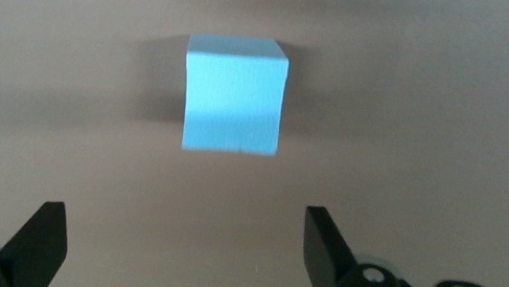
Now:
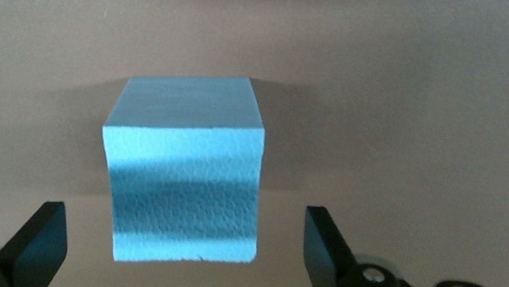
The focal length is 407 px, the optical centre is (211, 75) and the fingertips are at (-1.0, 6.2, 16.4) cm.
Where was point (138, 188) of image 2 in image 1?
[205, 99]
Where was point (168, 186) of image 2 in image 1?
[224, 99]
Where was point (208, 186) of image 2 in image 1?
[249, 99]
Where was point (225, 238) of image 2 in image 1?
[257, 137]
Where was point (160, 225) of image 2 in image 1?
[217, 125]
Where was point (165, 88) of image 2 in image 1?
[218, 41]
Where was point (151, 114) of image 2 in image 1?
[214, 51]
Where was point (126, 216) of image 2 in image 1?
[196, 117]
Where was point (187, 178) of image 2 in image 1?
[236, 93]
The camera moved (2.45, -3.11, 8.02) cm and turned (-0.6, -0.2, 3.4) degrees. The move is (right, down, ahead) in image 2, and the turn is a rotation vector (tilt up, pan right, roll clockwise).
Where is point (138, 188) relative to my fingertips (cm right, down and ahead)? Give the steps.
Match in image 1: (205, 99)
Lens distortion: small
Without the rotation = (205, 99) rotated by (0.6, 0.2, -3.4) degrees = (208, 95)
Shift in y = 95 - 188 = -93 px
Pixels from centre = 95 - 75 = 20 px
Depth = (focal length × move down - pixels from centre × move ahead) / shift = (407 × (-3.11) - 20 × 8.02) / (-93) = (-1265.77 - 160.4) / (-93) = -1426.17 / (-93) = 15.3 cm
Right of the camera = (x - centre x) × depth / focal length = (138 - 211) × 15.3 / 407 = -2.7 cm
Down from the camera = (y - centre y) × depth / focal length = (188 - 75) × 15.3 / 407 = 4.2 cm
Offset = (right, down, depth) - fingertips = (-2.7, 4.2, 15.3) - (-1.0, 6.2, 16.4) = (-1.7, -2.0, -1.1) cm
Would closing now pinch that exact spot? no
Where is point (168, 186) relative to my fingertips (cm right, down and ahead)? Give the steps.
Match in image 1: (224, 99)
Lens distortion: small
Without the rotation = (224, 99) rotated by (0.6, 0.2, -3.4) degrees = (227, 94)
Shift in y = 94 - 186 = -92 px
Pixels from centre = 94 - 75 = 19 px
Depth = (focal length × move down - pixels from centre × move ahead) / shift = (407 × (-3.11) - 19 × 8.02) / (-92) = (-1265.77 - 152.38) / (-92) = -1418.15 / (-92) = 15.4 cm
Right of the camera = (x - centre x) × depth / focal length = (168 - 211) × 15.4 / 407 = -1.6 cm
Down from the camera = (y - centre y) × depth / focal length = (186 - 75) × 15.4 / 407 = 4.2 cm
Offset = (right, down, depth) - fingertips = (-1.6, 4.2, 15.4) - (-1.0, 6.2, 16.4) = (-0.6, -2.0, -1.0) cm
Would closing now pinch that exact spot? no
